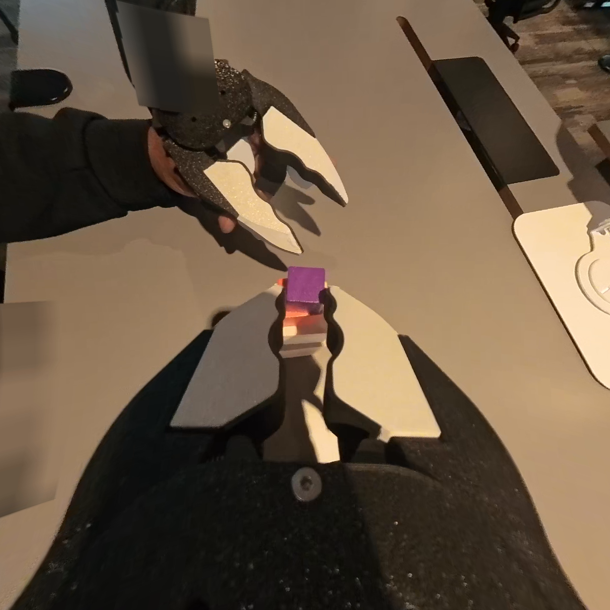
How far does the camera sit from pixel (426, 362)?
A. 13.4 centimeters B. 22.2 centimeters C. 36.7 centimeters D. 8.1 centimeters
D.
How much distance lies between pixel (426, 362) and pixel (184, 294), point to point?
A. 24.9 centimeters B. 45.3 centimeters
A.
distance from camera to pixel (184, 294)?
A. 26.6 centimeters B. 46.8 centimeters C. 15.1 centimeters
A.
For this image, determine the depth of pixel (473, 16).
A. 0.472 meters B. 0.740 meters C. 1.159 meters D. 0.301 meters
A.
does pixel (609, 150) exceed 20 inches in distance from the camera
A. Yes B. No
A.
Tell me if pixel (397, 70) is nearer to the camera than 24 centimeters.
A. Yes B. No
B.
